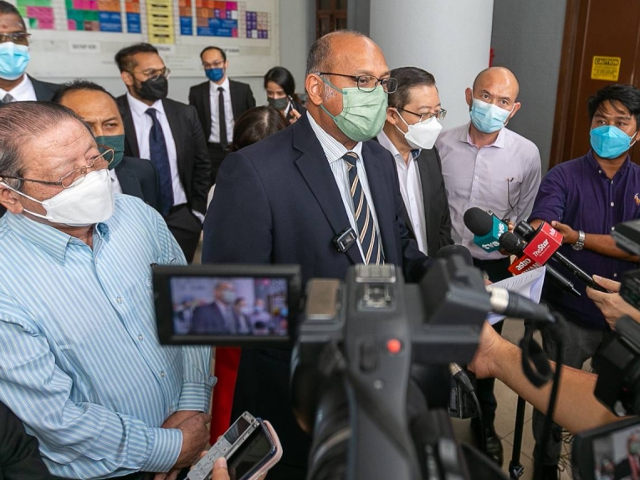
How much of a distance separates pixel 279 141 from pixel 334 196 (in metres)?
0.21

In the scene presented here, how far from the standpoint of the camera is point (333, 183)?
137cm

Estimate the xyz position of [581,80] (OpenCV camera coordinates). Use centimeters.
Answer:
(250, -152, 495)

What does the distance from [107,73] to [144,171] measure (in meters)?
3.75

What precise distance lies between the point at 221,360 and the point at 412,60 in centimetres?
290

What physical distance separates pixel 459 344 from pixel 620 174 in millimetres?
1800

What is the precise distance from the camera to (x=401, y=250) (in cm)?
161

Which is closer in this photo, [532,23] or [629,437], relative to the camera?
[629,437]

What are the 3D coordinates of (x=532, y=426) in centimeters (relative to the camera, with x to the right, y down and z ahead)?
(87, 77, 213)

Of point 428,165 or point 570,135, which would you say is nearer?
point 428,165

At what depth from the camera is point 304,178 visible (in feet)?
4.40

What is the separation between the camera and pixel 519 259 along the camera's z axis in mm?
1547

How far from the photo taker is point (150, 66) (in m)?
2.93

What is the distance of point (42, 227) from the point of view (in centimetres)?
111

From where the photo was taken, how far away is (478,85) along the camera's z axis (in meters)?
2.40

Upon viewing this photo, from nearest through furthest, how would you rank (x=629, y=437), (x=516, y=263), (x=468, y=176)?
(x=629, y=437) < (x=516, y=263) < (x=468, y=176)

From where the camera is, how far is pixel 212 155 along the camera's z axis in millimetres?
4142

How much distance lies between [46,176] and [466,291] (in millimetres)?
987

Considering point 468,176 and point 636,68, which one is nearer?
point 468,176

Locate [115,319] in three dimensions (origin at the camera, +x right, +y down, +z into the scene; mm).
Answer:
(-461, 178, 1171)

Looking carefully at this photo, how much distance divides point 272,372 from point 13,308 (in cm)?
61

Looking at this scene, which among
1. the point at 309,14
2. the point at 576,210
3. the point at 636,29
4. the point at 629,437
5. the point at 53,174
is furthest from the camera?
the point at 309,14

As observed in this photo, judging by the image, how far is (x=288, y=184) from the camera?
1.32 metres
